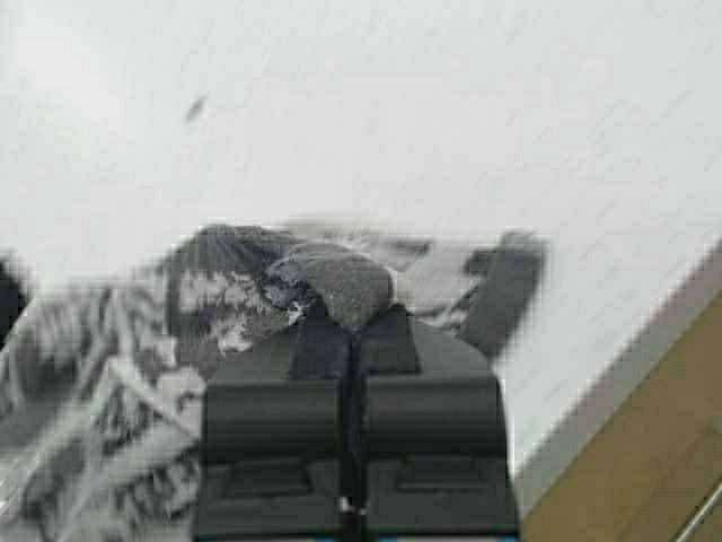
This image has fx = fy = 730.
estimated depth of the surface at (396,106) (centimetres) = 31.8
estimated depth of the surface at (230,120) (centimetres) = 35.6
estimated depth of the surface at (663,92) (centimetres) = 26.9
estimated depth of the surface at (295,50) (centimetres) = 36.6
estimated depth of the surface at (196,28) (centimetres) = 40.9
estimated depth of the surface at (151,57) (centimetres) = 41.1
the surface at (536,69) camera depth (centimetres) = 29.6
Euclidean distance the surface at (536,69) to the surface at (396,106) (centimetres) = 6.2
